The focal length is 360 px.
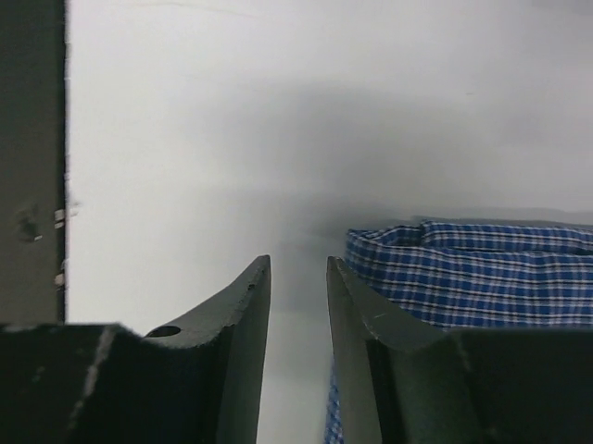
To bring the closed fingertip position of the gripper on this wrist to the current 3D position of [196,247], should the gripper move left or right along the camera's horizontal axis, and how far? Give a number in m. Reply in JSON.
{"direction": "left", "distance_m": 0.047}

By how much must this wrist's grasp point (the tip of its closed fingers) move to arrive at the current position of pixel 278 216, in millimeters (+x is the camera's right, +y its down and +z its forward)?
(-7, -19, 29)

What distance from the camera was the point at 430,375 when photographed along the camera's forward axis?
0.125 ft

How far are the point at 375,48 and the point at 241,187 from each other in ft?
0.299

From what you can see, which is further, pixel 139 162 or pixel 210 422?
pixel 139 162

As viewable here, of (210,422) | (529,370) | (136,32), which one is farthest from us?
(136,32)

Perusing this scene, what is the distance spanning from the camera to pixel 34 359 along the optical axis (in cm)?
3.4

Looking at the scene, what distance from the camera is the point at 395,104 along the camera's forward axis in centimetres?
17.4

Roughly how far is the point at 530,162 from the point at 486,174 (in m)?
0.024

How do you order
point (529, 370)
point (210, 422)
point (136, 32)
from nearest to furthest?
1. point (529, 370)
2. point (210, 422)
3. point (136, 32)

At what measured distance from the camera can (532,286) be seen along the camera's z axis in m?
0.161

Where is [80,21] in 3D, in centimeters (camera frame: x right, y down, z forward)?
(-9.4, -8.7, 15.9)

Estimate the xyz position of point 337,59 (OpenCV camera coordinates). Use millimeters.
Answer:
(20, -75, 170)

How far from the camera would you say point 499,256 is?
162mm

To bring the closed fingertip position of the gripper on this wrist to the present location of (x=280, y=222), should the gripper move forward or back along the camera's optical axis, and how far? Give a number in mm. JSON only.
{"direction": "forward", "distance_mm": 29}

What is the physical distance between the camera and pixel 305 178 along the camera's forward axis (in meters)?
0.177

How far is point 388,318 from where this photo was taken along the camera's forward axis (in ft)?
0.280

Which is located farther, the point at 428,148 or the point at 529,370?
the point at 428,148

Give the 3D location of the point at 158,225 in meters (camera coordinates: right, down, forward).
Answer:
(-0.065, 0.002, 0.175)

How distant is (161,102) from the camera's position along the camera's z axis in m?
0.167

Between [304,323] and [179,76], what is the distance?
134 mm

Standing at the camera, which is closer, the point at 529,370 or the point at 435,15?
the point at 529,370

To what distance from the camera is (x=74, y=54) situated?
0.161 m

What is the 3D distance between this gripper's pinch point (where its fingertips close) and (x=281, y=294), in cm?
4.1

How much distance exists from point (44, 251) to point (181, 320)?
0.125m

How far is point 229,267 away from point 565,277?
156mm

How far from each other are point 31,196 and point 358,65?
0.164m
